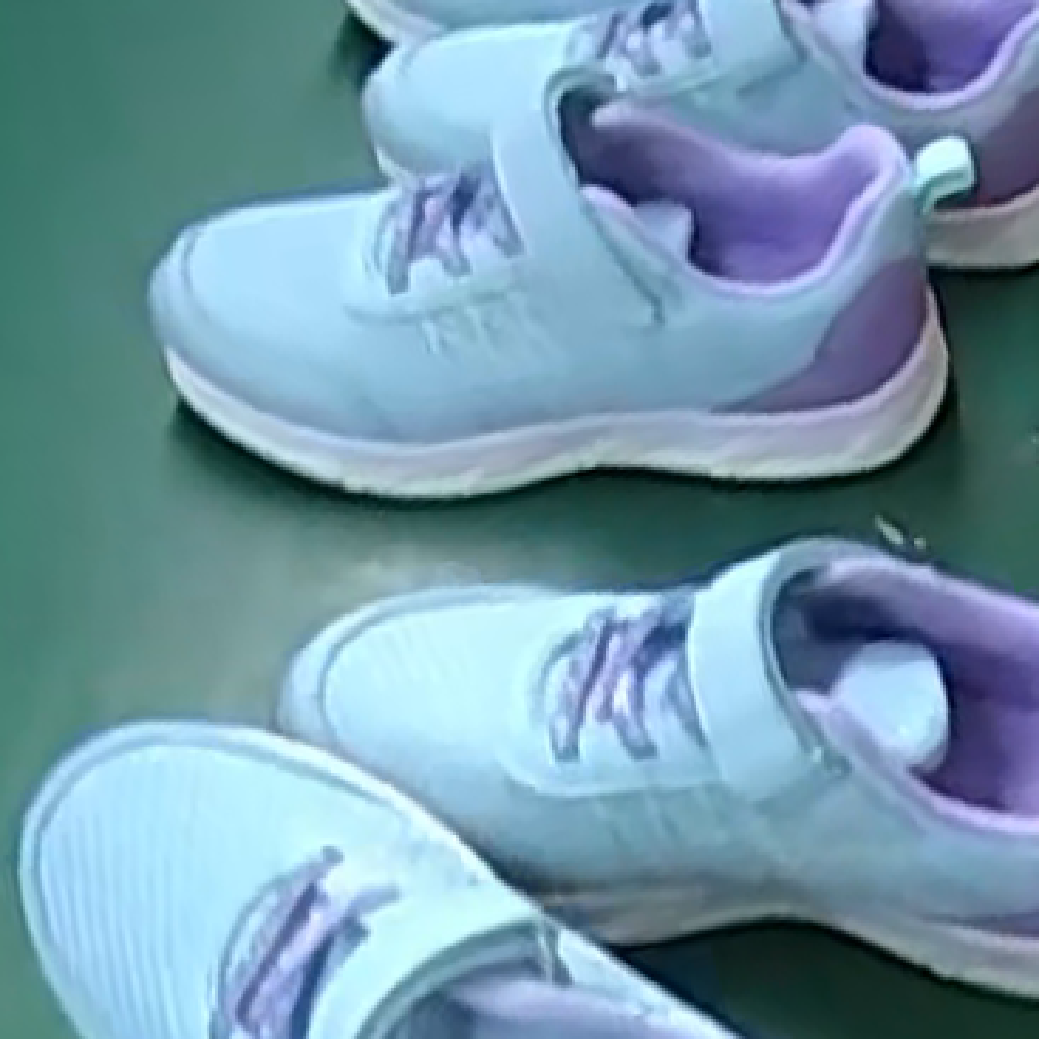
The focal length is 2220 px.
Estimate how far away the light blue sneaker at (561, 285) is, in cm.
59.4
